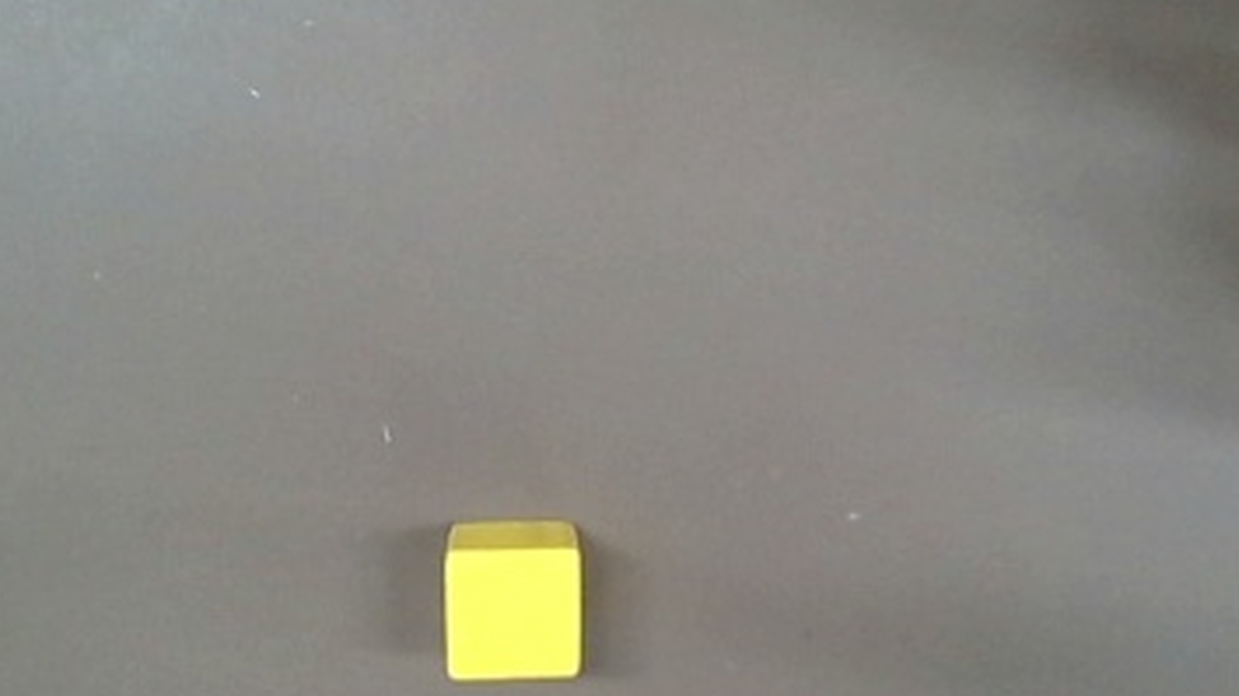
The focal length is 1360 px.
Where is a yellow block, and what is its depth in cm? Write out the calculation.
Location: (509, 571)
Opposite edges: (446, 601), (579, 601)
Size in pixels = 579 - 446 = 133 px
Real size ≈ 5.0 cm
Distance = focal length · real size / size in pixels = 1360 · 5.0 / 133 = 51.1 cm
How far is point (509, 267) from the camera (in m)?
0.538
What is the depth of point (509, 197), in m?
0.535
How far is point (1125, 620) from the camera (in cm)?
55.8
